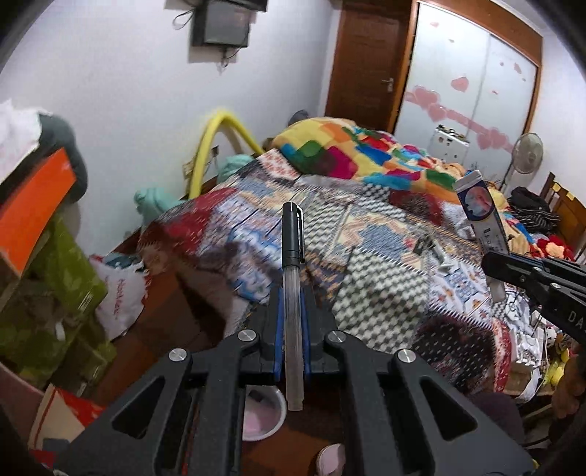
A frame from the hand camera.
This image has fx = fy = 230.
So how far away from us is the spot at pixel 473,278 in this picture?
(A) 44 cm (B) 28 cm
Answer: (A)
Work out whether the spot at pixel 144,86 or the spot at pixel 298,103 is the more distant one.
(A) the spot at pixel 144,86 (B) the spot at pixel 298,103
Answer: (B)
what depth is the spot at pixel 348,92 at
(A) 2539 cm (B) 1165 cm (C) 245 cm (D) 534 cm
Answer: (C)
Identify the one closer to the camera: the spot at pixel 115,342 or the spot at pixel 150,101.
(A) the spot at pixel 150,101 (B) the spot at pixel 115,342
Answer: (B)
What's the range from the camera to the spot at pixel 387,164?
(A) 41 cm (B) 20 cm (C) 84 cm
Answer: (C)
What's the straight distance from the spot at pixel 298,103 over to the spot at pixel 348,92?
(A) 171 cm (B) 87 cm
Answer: (B)
